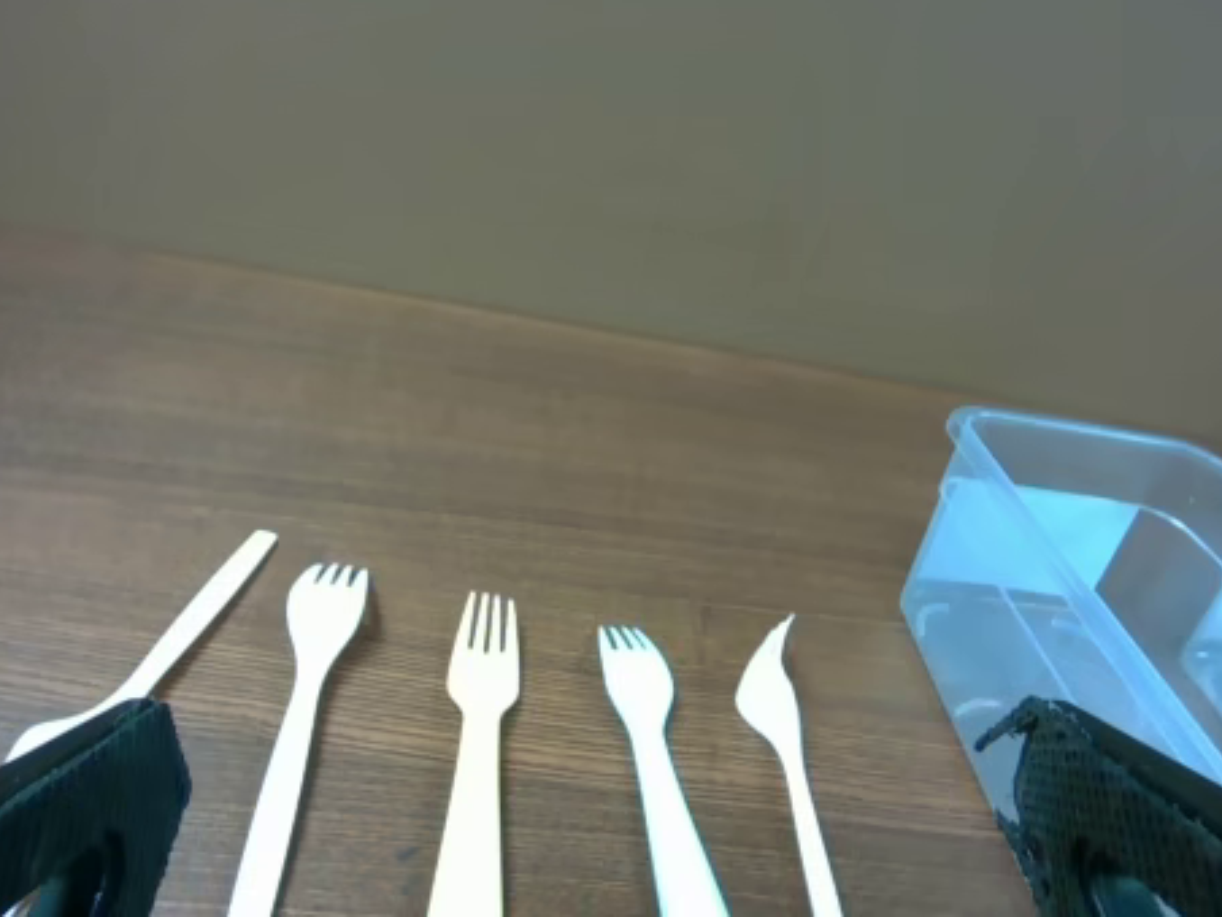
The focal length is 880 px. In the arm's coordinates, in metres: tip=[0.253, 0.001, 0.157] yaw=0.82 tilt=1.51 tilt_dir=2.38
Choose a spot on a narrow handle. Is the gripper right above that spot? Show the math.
Narrow handle: at (469, 872)
Going straight down, the gripper lands: below the picture
Gap right in the picture ≈ -0.006 m
Gap up in the picture ≈ 0.093 m
Picture right, in the arm's axes = (cos(yaw), sin(yaw)) = (cos(0.82), sin(0.82)) = (0.682, 0.731)
Picture up, in the arm's axes = (-sin(yaw), cos(yaw)) = (-0.731, 0.682)
Move = gap right * picture right + gap up * picture up = -0.006 * (0.682, 0.731) + 0.093 * (-0.731, 0.682) = (-0.072, 0.059) m
Target = tip + move = (0.253, 0.001) + (-0.072, 0.059) = (0.181, 0.060) m
Distance to move = sqrt((-0.072)^2 + 0.059^2) = 0.093 m
Lined up (within 0.02 m)? 0.093 >= 0.02, so no
